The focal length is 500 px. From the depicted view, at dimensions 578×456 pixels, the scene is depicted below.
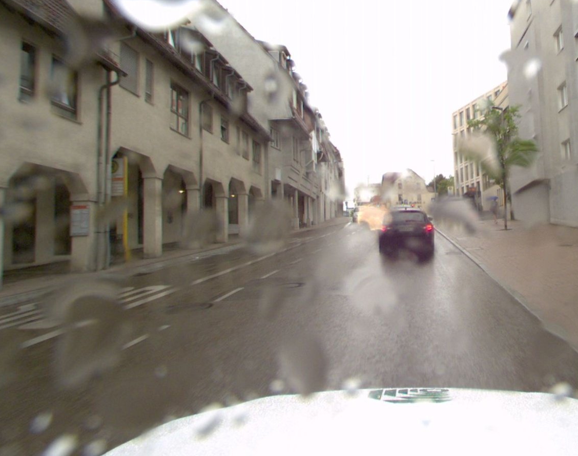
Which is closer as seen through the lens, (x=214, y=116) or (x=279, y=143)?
(x=214, y=116)

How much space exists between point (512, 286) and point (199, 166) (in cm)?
1663

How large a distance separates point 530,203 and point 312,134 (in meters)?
17.6

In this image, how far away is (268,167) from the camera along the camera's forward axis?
33.3 m

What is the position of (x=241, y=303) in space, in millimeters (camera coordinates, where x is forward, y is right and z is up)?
(8883, -704, -1247)

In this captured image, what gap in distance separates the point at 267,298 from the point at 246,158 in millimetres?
21198

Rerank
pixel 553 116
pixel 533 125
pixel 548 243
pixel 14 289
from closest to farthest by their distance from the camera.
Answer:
1. pixel 14 289
2. pixel 548 243
3. pixel 553 116
4. pixel 533 125

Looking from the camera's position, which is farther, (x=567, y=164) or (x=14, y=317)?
(x=567, y=164)

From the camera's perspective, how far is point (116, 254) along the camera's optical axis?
17010mm

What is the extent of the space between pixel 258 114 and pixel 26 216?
60.3ft

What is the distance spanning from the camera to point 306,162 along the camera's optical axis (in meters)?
40.5

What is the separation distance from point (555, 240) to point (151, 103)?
1515 centimetres

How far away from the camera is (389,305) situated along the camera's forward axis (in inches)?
296

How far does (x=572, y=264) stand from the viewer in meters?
10.4

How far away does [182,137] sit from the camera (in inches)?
837

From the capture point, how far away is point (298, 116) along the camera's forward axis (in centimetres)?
3602

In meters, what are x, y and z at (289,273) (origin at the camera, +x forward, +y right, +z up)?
(12.39, 0.12, -1.06)

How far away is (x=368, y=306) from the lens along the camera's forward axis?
755 cm

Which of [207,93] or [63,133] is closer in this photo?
[63,133]

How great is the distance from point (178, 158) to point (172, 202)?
7129 mm

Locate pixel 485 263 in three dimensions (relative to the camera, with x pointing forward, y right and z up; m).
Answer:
(11.77, 4.93, -0.90)

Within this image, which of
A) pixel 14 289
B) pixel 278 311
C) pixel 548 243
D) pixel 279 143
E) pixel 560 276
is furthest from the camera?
pixel 279 143

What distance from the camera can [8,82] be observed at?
40.9 feet
